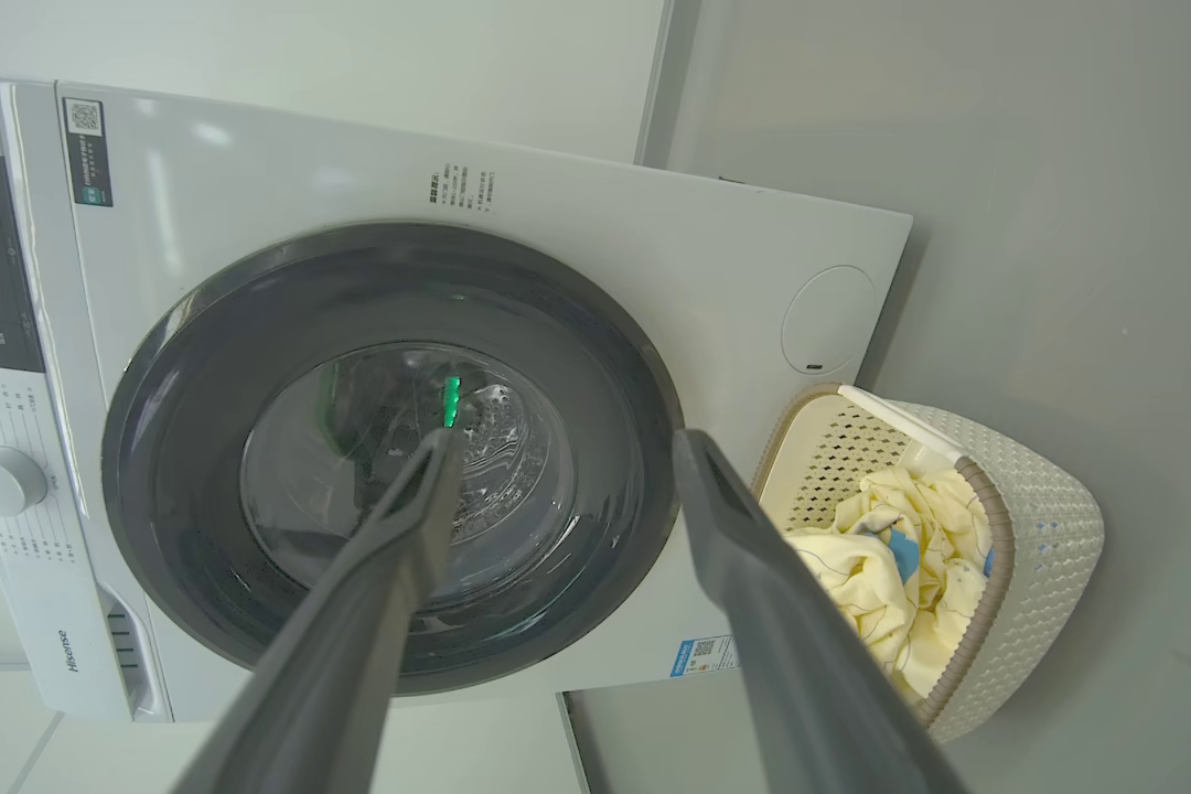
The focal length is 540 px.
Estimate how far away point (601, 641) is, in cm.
63.4
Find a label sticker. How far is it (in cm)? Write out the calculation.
Location: (85, 119)
Endpoints: (82, 100), (92, 204)
Size in the image = √((92 - 82)² + (204 - 100)²) = 104 px
Physical size ≈ 6.1 cm
Depth = focal length × physical size / size in the image = 540 × 6.1 / 104 = 31.7 cm
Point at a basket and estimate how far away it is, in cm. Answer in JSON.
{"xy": [849, 433], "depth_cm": 49.1}
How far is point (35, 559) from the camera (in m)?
0.45
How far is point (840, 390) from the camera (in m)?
0.41
